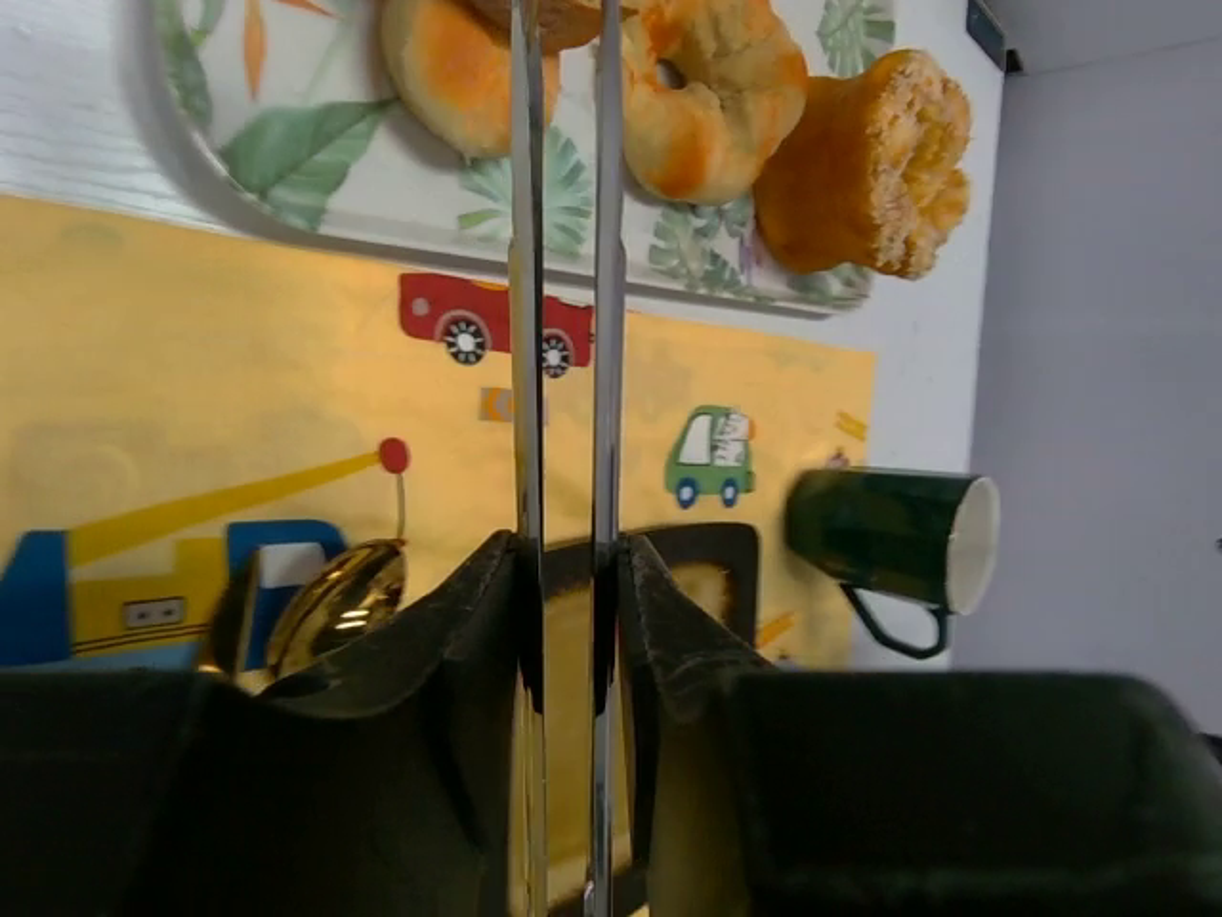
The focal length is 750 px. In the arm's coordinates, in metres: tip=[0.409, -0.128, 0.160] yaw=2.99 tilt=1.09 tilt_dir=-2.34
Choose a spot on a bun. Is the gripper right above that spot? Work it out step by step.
Bun: pixel (449, 65)
Going straight down, the gripper lands at: (267, 494)
Offset right in the image ≈ 0.044 m
Offset up in the image ≈ 0.137 m
Image right, in the arm's axes = (cos(yaw), sin(yaw)) = (cos(2.99), sin(2.99)) = (-0.989, 0.151)
Image up, in the arm's axes = (-sin(yaw), cos(yaw)) = (-0.151, -0.989)
Move = offset right × image right + offset up × image up = 0.044 × (-0.989, 0.151) + 0.137 × (-0.151, -0.989) = (-0.064, -0.129) m
Goal = tip + move = (0.409, -0.128) + (-0.064, -0.129) = (0.345, -0.257) m
Length of the move = √((-0.064)² + (-0.129)²) = 0.144 m
Lined up (within 0.02 m)? 0.144 ≥ 0.02, so no
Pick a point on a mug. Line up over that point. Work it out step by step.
Mug: pixel (898, 541)
Going straight down, the gripper lands at: (267, 494)
Offset right in the image ≈ 0.328 m
Offset up in the image ≈ -0.049 m
Image right, in the arm's axes = (cos(yaw), sin(yaw)) = (cos(2.99), sin(2.99)) = (-0.989, 0.151)
Image up, in the arm's axes = (-sin(yaw), cos(yaw)) = (-0.151, -0.989)
Move = offset right × image right + offset up × image up = 0.328 × (-0.989, 0.151) + (-0.049) × (-0.151, -0.989) = (-0.317, 0.098) m
Goal = tip + move = (0.409, -0.128) + (-0.317, 0.098) = (0.092, -0.030) m
Length of the move = √((-0.317)² + 0.098²) = 0.332 m
Lined up before moving (within 0.02 m)? 0.332 ≥ 0.02, so no
